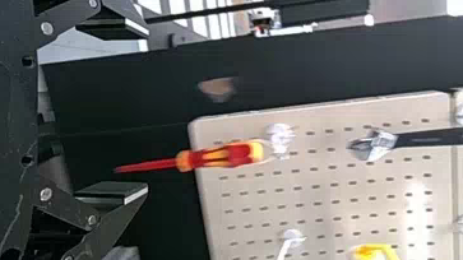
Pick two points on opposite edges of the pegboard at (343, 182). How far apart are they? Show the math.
Actual size ~ 41.5 cm
Edge pixels: (199, 189), (450, 177)
Apparent size = sqrt((450 - 199)**2 + (189 - 177)**2) = 251 px
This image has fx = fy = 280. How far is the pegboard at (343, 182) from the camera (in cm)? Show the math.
Depth = focal length * actual size / apparent size = 280 * 41.5 / 251 = 46.3 cm
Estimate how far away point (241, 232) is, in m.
0.494
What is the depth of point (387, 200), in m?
0.460
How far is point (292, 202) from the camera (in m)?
0.481
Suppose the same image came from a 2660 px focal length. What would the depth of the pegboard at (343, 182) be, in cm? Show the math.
Depth = focal length * actual size / apparent size = 2660 * 41.5 / 251 = 439.8 cm
